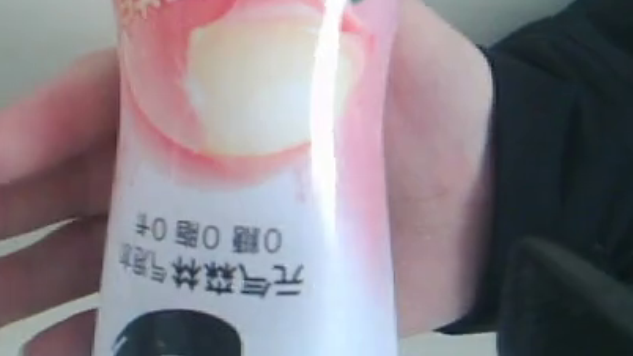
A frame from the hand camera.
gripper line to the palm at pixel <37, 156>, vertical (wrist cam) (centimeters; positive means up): +0.1
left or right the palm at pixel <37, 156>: left
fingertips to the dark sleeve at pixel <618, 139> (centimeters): 12.0
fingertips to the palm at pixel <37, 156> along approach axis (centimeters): 4.7
